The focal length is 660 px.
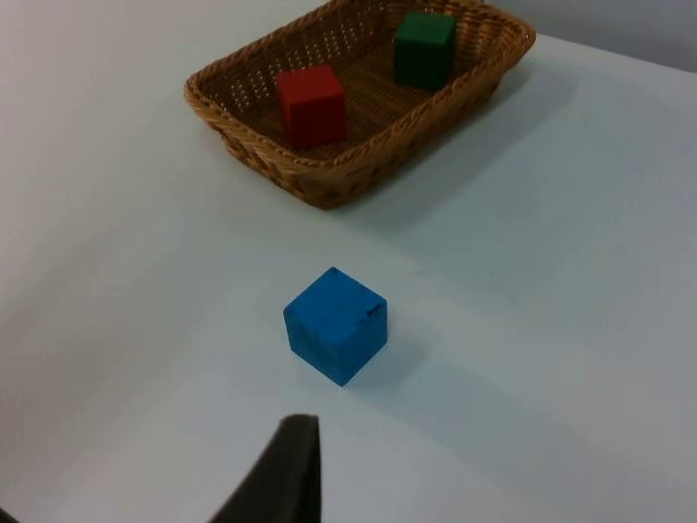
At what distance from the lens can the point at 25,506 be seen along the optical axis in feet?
1.329

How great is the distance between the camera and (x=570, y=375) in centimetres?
44.6

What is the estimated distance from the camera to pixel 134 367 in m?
0.467

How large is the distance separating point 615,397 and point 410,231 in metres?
0.199

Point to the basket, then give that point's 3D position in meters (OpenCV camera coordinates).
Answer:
(327, 173), at (-0.015, -0.079, 0.493)

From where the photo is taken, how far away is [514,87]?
66.2 centimetres

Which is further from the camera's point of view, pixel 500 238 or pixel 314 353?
pixel 500 238

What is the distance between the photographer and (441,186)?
57.2 centimetres

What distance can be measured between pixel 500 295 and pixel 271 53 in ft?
1.043

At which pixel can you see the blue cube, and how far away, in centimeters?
(337,325), 42.0 centimeters

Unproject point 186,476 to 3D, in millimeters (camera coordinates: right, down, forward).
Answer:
(-99, 121, 412)

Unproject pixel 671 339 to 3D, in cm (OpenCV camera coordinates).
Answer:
(22.3, 4.1, 46.0)

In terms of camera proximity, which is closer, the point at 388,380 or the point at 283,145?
the point at 388,380

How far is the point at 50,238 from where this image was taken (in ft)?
1.824

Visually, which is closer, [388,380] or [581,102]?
[388,380]

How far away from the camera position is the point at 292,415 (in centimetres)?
43.6

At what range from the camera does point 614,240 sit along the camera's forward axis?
0.523 metres

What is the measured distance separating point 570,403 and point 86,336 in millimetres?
341

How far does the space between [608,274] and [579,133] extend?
0.558 feet
